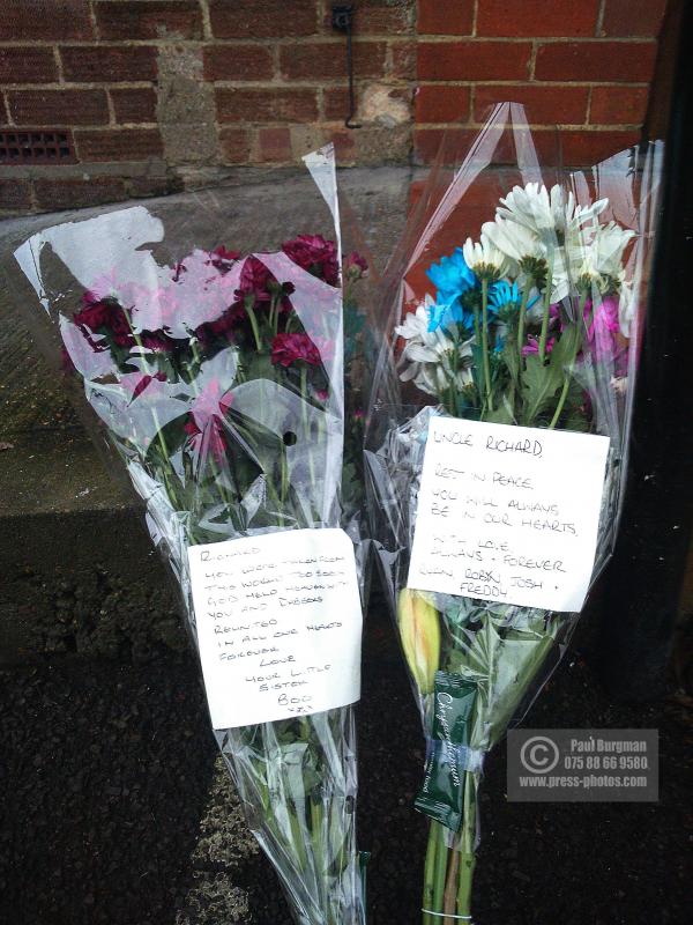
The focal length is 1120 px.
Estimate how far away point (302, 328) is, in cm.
91.1
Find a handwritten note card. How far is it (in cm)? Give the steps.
Location: (276, 624)
Edges: (267, 722), (285, 532)
Span in pixels = sqrt((285 - 267)^2 + (722 - 532)^2) = 191 px
Real span: about 15.8 cm
Distance from the camera = focal length * real span / span in pixels = 1120 * 15.8 / 191 = 92.6 cm
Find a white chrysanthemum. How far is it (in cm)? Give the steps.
Location: (546, 211)
Edges: (498, 206), (598, 214)
Span in pixels = sqrt((598 - 498)^2 + (214 - 206)^2) = 100 px
Real span: about 7.9 cm
Distance from the camera = focal length * real span / span in pixels = 1120 * 7.9 / 100 = 88.5 cm
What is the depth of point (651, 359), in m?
1.07
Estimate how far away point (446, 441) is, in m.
0.91
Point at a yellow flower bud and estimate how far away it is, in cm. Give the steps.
Location: (419, 637)
Edges: (409, 589), (429, 693)
Span in pixels = sqrt((429 - 409)^2 + (693 - 589)^2) = 106 px
Real span: about 8.9 cm
Distance from the camera = focal length * real span / span in pixels = 1120 * 8.9 / 106 = 94.0 cm
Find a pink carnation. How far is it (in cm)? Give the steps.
Location: (209, 420)
Edges: (205, 454), (214, 379)
Span in pixels = sqrt((214 - 205)^2 + (454 - 379)^2) = 76 px
Real span: about 6.1 cm
Distance from the camera = focal length * real span / span in pixels = 1120 * 6.1 / 76 = 89.9 cm
